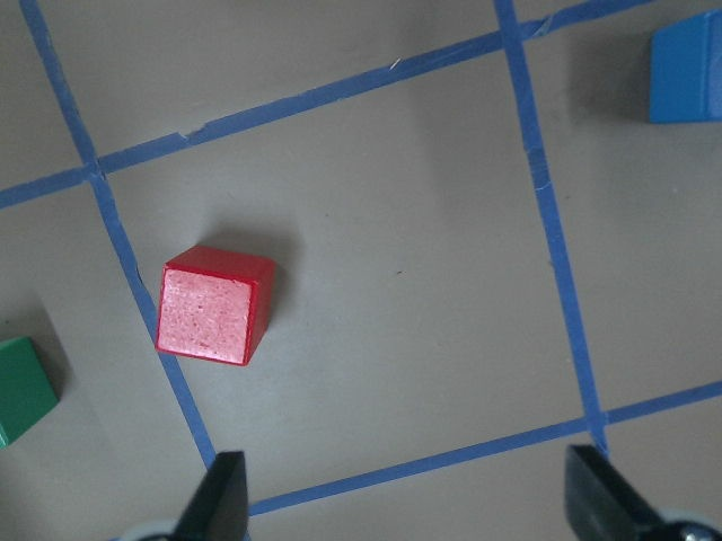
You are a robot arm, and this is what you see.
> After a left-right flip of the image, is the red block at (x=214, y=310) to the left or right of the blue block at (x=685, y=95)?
Right
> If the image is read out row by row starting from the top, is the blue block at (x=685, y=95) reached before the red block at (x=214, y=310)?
Yes
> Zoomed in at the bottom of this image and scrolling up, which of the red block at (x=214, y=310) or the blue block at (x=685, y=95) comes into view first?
The red block
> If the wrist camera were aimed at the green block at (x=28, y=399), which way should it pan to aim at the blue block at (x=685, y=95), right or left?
Right
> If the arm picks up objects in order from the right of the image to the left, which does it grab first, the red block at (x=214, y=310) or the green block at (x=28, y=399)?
The red block
